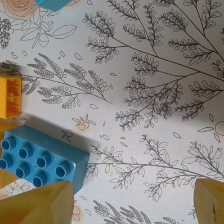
farther of the long blue brick @ x=42, y=159 and the point at x=193, y=20 ... long blue brick @ x=42, y=159
the point at x=160, y=128 to the point at x=193, y=20 dist (cm) ... 6.9
the point at x=32, y=117 z-depth (cm) ... 18.3
depth to the point at x=159, y=192 (cm) ... 15.1
the point at x=56, y=194 range from camera (cm) ... 8.0
depth of the point at x=140, y=185 (cm) ... 15.5
the point at x=160, y=128 depth (from camera) (cm) ... 14.2
